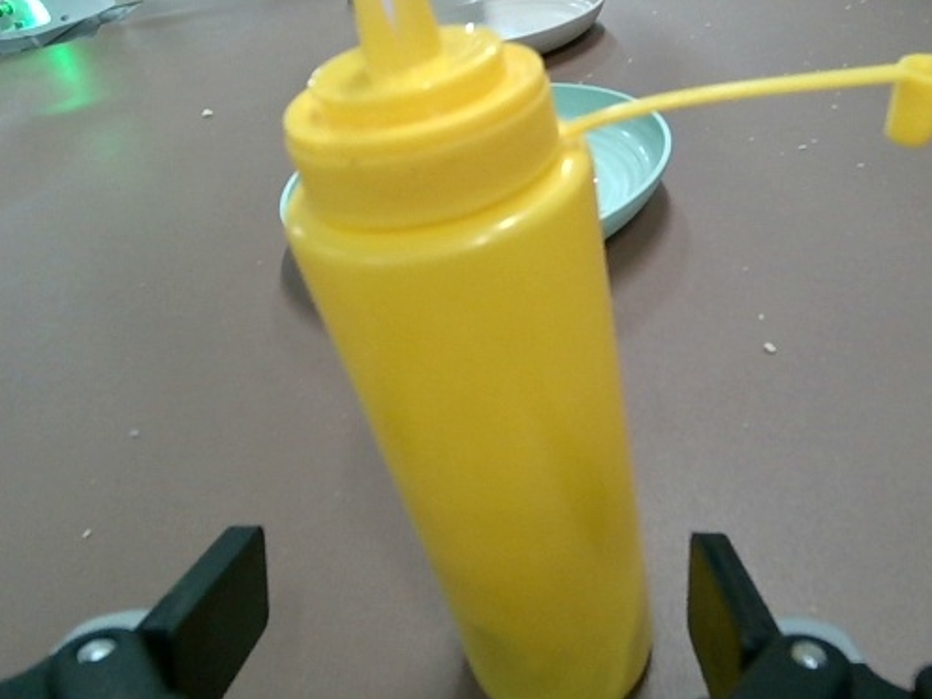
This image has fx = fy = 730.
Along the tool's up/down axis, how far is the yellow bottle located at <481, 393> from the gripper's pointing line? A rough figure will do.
50 millimeters up
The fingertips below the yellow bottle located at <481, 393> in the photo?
yes
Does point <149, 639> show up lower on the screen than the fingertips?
yes
